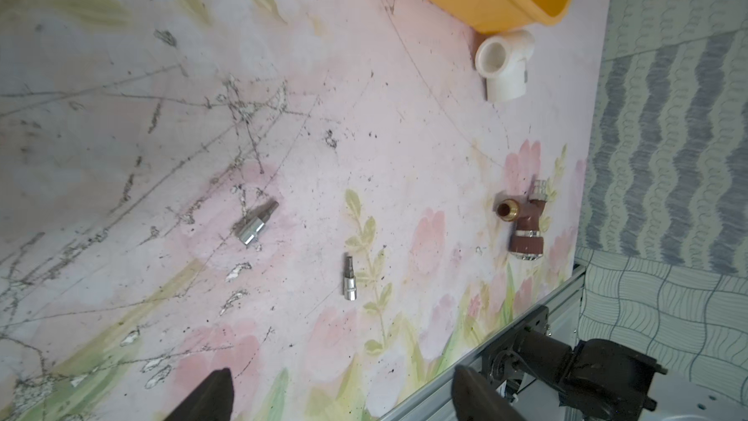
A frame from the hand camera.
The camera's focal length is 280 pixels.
> Say how the jaws should travel, in their own frame, to arrive at the shallow yellow plastic storage box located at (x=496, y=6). Tell me briefly.
Should be 12.4 centimeters right, 13.3 centimeters up and 21.2 centimeters forward.
> Is the brown tap leftward or rightward of the gripper? Tell me briefly.
For the brown tap, it's right.
> What is the forward (approach-axis) distance from the jaw tips to the brown tap? Tell me briefly.
26.1 centimeters more.
